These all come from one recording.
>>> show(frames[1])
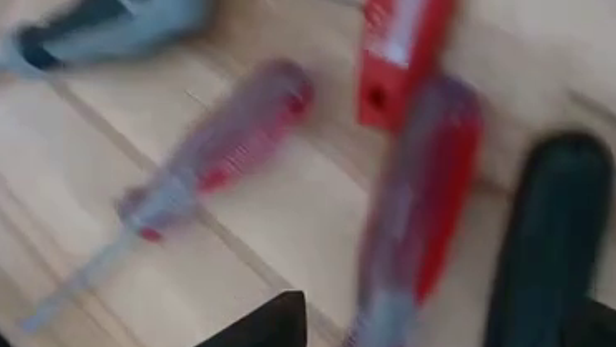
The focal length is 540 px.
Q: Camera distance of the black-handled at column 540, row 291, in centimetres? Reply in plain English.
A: Relative to the camera, the black-handled at column 540, row 291 sits at a depth of 14.0 cm.
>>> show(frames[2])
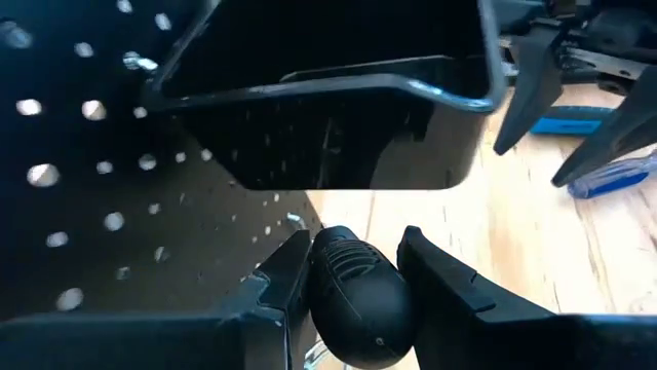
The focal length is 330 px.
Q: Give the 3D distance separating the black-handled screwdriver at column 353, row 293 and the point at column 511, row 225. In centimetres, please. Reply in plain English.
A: A straight line from the black-handled screwdriver at column 353, row 293 to the point at column 511, row 225 would be 32.9 cm long.
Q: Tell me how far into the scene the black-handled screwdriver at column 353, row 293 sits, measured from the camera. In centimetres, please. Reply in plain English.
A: The image puts the black-handled screwdriver at column 353, row 293 at a depth of 8.0 cm.
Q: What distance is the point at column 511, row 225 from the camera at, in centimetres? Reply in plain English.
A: Relative to the camera, the point at column 511, row 225 sits at a depth of 35.1 cm.
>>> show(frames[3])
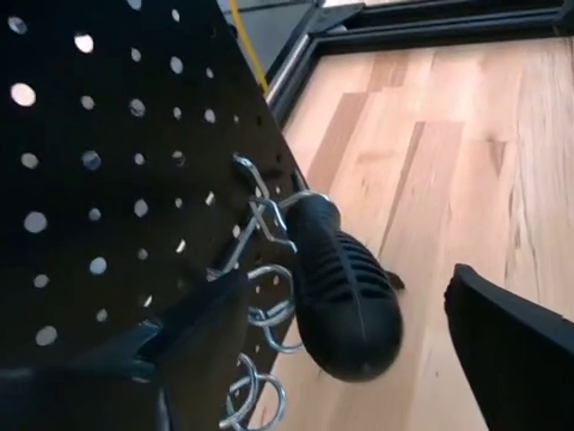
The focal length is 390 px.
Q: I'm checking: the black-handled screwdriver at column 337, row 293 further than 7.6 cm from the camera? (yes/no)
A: Yes.
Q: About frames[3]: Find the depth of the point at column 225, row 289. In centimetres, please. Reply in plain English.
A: The distance from the camera to the point at column 225, row 289 is 8.9 cm.
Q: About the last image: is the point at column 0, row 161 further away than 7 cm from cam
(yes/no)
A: Yes.
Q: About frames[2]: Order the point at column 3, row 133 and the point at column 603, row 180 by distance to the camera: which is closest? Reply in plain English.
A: In the comparison between the point at column 3, row 133 and the point at column 603, row 180, the closer to the camera is the point at column 3, row 133.
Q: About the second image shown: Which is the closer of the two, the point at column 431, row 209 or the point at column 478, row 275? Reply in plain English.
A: Between the point at column 478, row 275 and the point at column 431, row 209, the nearer to the camera turns out to be the point at column 478, row 275.
